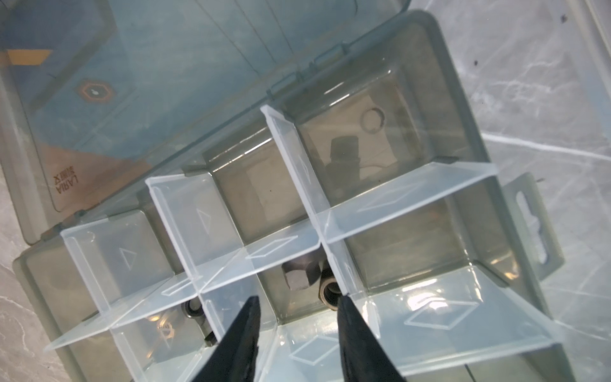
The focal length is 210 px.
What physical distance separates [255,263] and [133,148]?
0.148 m

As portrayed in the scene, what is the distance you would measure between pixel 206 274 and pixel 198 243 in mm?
17

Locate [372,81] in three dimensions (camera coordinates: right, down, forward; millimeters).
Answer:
(45, -61, 133)

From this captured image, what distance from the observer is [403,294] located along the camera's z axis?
0.139 m

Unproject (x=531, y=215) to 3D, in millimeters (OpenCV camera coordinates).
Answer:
(100, 11, 93)

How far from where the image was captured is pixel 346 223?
0.105m

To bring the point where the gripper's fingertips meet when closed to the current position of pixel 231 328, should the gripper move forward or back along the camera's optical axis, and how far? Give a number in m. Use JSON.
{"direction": "back", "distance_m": 0.021}

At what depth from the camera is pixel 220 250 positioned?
140 millimetres

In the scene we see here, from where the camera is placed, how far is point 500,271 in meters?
0.112

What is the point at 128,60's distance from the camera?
0.546 feet

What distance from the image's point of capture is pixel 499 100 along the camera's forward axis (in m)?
0.124

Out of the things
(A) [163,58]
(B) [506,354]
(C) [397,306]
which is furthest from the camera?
(A) [163,58]

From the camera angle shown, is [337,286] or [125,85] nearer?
[337,286]

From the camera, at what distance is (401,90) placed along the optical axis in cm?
13.1

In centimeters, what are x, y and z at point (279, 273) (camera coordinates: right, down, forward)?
(-1.6, 6.2, 16.6)

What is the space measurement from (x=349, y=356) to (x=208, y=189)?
0.125 meters

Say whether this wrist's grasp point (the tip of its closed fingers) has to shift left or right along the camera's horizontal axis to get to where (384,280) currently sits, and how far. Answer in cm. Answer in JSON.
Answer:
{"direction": "right", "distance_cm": 5.9}

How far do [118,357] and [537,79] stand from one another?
40.0 cm

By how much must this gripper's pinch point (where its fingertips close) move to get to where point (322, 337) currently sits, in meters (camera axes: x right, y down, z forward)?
(0.014, 0.039, 0.042)

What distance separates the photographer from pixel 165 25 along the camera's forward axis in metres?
0.156

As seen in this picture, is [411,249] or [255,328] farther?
[411,249]

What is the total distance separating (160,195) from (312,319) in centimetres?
12.9

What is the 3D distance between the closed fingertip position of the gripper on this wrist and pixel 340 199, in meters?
0.073

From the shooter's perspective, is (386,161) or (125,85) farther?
(125,85)

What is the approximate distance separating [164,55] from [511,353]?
9.89 inches

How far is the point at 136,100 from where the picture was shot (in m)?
0.170

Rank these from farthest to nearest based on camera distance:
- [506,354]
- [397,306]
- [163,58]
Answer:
1. [163,58]
2. [397,306]
3. [506,354]
